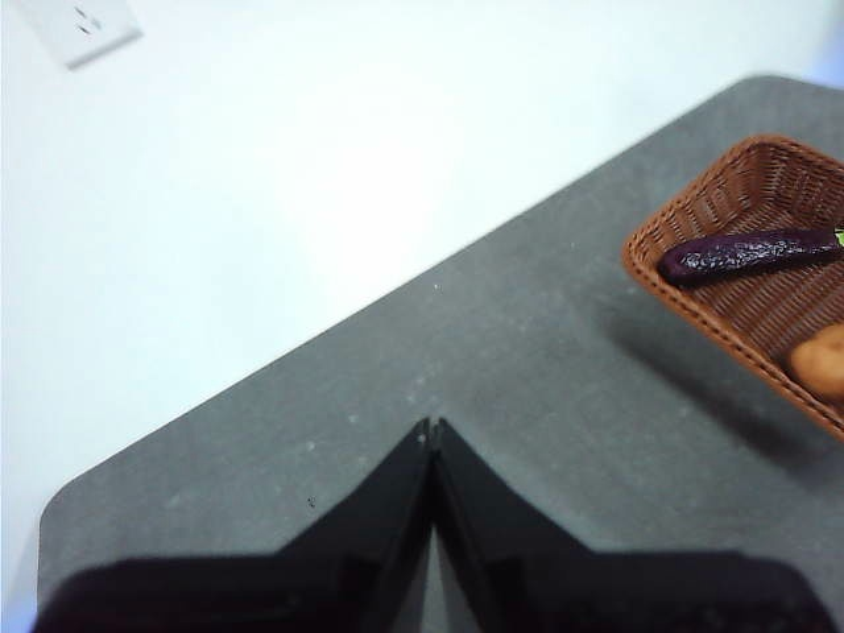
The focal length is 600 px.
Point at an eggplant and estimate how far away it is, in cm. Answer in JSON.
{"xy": [745, 255], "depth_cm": 57.0}
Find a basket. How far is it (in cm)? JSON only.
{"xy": [765, 185], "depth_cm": 63.1}
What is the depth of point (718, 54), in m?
1.02
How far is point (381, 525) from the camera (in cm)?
8.5
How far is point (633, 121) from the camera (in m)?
1.01
